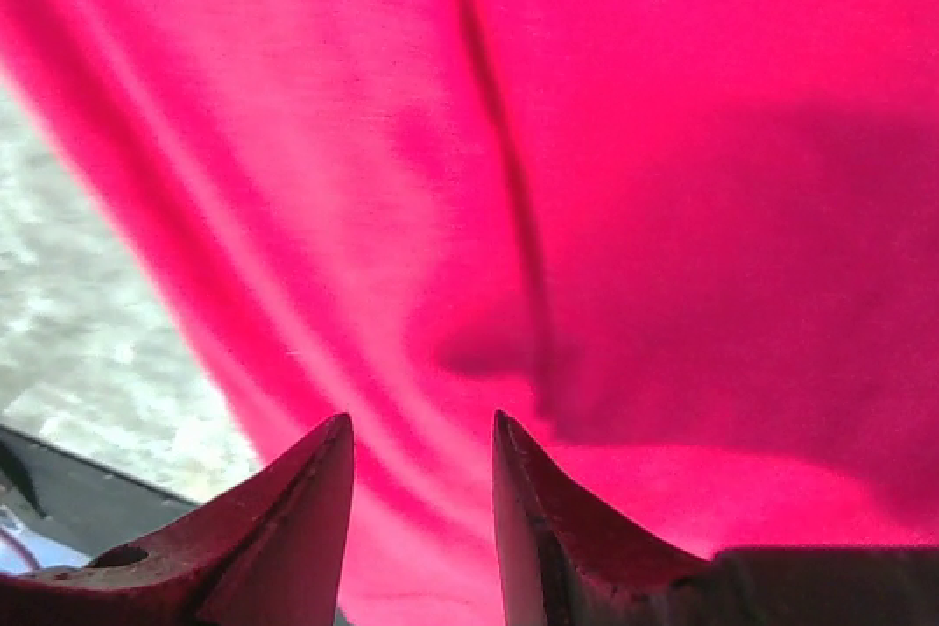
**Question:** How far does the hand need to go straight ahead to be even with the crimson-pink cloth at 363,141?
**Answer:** 25 mm

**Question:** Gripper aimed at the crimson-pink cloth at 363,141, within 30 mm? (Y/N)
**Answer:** N

